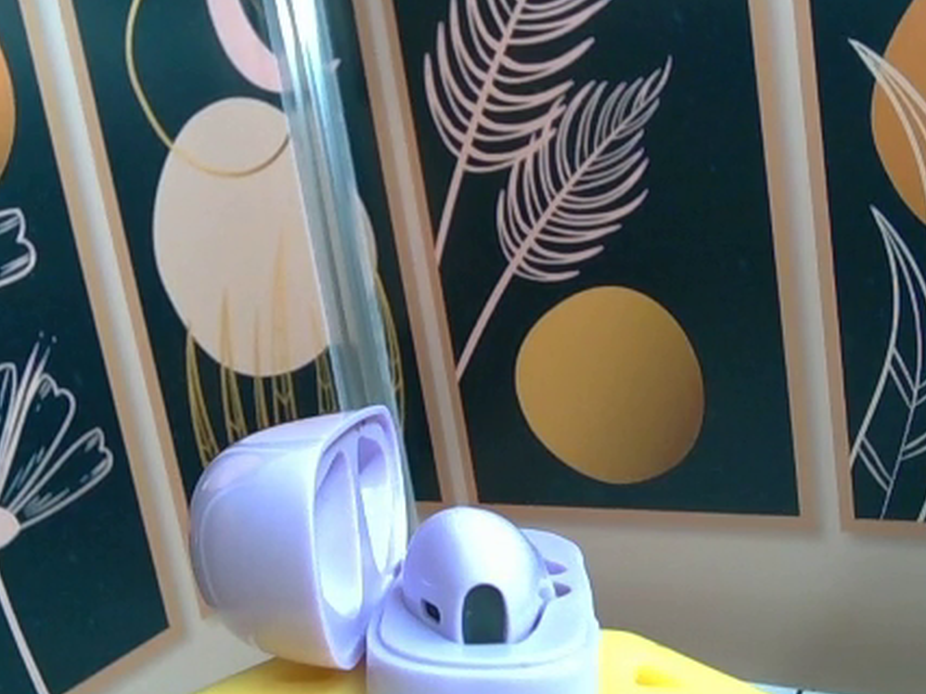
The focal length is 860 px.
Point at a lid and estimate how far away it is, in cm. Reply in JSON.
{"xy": [296, 525], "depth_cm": 7.5}
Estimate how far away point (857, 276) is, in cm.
64.0
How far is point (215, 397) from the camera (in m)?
0.73
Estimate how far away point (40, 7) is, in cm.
60.8
